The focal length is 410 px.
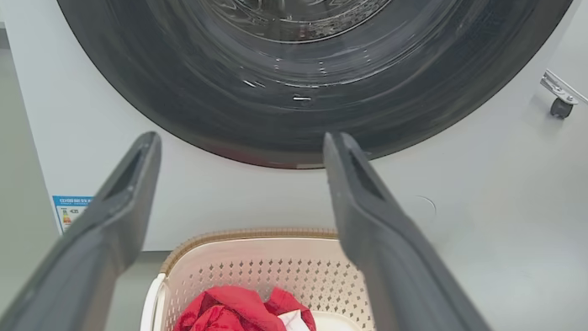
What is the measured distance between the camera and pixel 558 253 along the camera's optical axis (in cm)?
81.4

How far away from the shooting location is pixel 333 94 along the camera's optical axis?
43.9 cm

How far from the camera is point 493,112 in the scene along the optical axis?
50.4 centimetres

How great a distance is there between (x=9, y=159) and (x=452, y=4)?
2.591 ft

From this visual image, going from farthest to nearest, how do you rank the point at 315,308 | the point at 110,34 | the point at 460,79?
the point at 315,308 > the point at 460,79 > the point at 110,34

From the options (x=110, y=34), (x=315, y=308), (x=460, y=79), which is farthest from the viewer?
(x=315, y=308)

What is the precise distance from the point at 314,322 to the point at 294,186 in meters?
0.183

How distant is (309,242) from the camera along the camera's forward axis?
20.20 inches

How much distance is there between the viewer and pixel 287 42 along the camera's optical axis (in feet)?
1.379

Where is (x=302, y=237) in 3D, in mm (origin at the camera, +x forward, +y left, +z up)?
(510, -10, -85)

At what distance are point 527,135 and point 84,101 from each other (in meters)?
1.110

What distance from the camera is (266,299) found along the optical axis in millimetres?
555

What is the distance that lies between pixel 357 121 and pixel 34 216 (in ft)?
1.820

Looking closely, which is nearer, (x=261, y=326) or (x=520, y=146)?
(x=261, y=326)

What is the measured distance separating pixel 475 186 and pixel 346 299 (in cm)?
23.2

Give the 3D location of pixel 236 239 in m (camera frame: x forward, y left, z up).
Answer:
(0.492, 0.068, -0.088)

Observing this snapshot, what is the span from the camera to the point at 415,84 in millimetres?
444

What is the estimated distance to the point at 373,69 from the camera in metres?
0.442

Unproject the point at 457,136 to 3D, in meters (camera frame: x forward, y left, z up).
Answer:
(0.519, -0.197, 0.037)

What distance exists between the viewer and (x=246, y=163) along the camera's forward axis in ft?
1.479

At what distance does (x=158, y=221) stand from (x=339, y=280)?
249 mm

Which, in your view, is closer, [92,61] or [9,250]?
[92,61]
